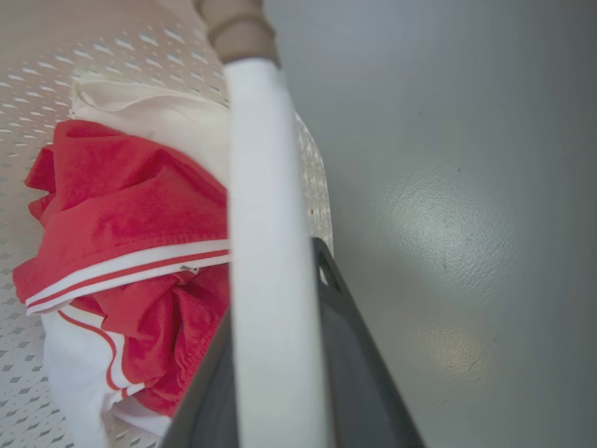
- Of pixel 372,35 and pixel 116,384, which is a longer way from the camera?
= pixel 372,35
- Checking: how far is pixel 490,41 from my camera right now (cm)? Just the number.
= 17.6
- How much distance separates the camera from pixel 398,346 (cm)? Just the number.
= 20.5
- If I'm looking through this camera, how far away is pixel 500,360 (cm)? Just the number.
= 19.7
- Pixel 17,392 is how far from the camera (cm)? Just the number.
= 19.6
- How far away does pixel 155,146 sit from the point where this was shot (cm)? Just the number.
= 16.0
